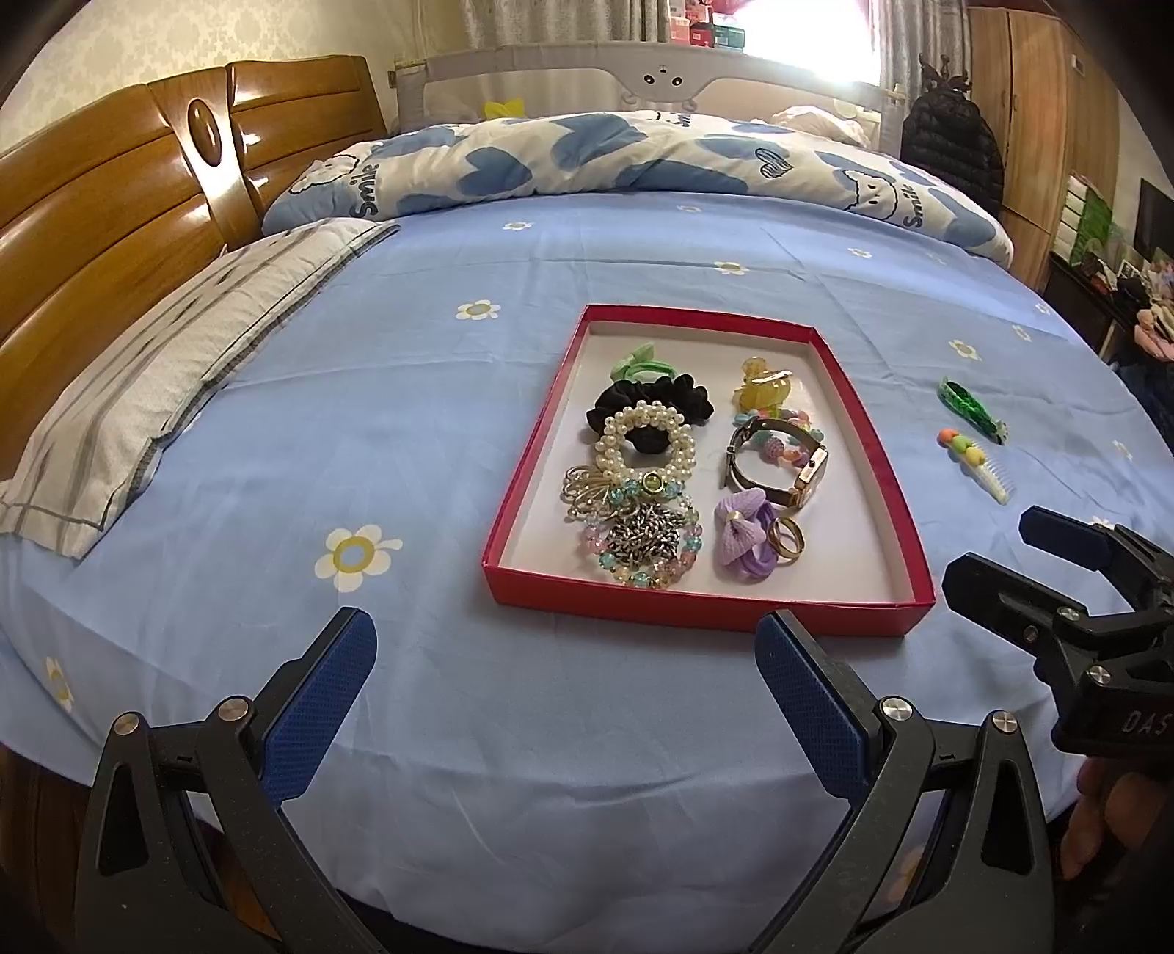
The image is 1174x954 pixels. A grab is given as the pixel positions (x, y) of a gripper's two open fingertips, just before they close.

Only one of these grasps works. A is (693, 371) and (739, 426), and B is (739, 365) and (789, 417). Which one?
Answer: B

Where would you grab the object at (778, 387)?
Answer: [[732, 366], [791, 415]]

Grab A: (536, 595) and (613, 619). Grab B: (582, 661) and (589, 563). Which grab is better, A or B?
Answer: B

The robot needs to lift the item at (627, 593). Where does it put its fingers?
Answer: [[506, 473], [561, 461]]

